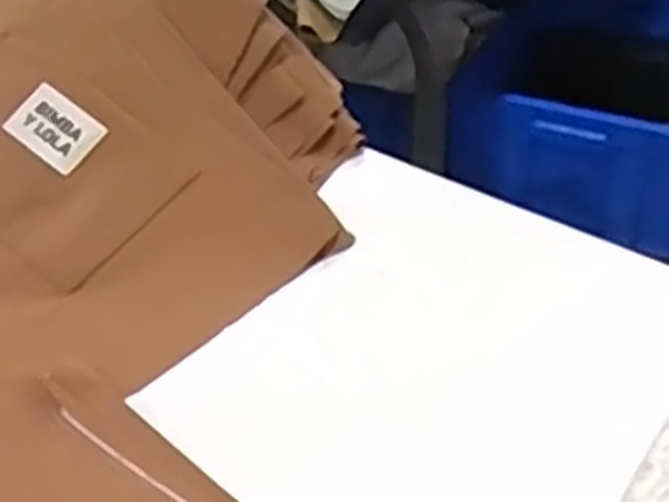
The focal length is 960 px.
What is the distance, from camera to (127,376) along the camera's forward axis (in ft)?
1.60

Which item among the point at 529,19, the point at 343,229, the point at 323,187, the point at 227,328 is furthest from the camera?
the point at 529,19

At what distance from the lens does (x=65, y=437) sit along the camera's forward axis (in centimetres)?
45.0

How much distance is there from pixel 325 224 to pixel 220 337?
0.10 meters

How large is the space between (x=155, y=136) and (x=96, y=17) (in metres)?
0.10

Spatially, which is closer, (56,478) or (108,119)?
(56,478)

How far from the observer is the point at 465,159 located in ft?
4.52

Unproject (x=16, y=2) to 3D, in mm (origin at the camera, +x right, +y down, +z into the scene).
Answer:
(-225, -176, 666)

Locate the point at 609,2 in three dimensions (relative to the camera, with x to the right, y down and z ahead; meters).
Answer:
(0.443, -0.402, 1.599)

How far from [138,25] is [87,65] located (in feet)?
0.15

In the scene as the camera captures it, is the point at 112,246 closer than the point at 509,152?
Yes

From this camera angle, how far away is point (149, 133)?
0.59m

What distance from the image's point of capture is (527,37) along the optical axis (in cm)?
146.8

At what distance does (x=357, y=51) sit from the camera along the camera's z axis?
145.1 centimetres

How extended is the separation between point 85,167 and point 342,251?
16.6cm

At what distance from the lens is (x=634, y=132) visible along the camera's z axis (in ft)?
4.19

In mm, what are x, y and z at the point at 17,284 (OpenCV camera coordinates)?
(-183, 20, 542)

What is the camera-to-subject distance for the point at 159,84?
604 mm

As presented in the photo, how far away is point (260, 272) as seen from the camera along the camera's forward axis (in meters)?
0.55

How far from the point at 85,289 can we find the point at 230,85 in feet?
0.59

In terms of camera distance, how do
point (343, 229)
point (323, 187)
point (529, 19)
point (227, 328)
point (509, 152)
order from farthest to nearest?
point (529, 19) > point (509, 152) > point (323, 187) > point (343, 229) > point (227, 328)

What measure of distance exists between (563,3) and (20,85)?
3.700 feet

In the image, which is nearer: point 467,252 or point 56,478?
point 56,478
